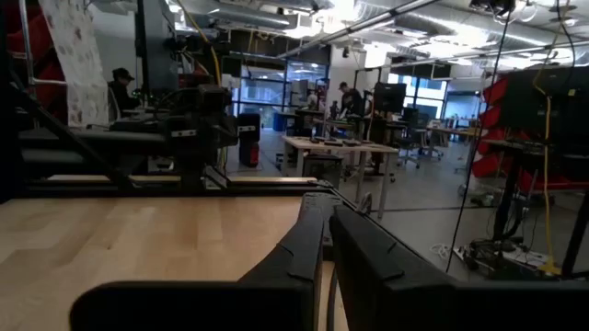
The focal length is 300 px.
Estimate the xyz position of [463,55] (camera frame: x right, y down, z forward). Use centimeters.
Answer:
(311.7, -209.1, 548.2)

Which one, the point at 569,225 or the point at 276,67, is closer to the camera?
the point at 569,225

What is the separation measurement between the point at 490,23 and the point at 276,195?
5.96 m

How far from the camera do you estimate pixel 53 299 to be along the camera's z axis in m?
0.35

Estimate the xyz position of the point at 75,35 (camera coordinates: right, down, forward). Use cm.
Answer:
(-159.0, -95.7, 211.8)

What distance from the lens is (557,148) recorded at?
1821 millimetres

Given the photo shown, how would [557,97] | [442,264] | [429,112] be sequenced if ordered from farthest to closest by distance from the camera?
1. [429,112]
2. [442,264]
3. [557,97]

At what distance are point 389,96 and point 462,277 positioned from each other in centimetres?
277.2

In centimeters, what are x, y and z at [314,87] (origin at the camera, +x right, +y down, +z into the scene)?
(34.2, -147.6, 547.9)

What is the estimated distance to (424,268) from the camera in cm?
6.2

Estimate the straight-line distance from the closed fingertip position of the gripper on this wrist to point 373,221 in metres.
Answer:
0.56

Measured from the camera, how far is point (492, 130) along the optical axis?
3.81 metres

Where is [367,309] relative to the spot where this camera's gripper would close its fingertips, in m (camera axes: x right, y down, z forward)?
(0.005, 0.013, -0.043)

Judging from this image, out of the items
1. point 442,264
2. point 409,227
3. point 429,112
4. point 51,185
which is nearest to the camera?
point 51,185

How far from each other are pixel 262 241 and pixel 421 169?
17.582 feet

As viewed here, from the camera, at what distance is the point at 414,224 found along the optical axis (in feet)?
10.08

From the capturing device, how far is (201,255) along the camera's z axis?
0.48 metres

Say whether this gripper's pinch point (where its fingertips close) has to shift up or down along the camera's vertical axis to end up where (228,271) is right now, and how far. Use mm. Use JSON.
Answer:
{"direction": "down", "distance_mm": 136}

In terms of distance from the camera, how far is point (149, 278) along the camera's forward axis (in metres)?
0.41

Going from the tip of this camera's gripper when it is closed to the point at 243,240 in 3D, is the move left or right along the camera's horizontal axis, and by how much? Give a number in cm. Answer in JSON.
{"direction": "left", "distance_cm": 10.5}

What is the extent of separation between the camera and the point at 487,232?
294.2 cm

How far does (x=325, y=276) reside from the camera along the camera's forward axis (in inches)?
17.86

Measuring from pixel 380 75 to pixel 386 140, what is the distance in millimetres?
1701

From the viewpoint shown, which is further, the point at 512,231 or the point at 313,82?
the point at 313,82

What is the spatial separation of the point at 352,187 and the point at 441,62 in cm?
341.4

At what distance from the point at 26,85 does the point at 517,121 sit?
3289 mm

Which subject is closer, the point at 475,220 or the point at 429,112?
the point at 475,220
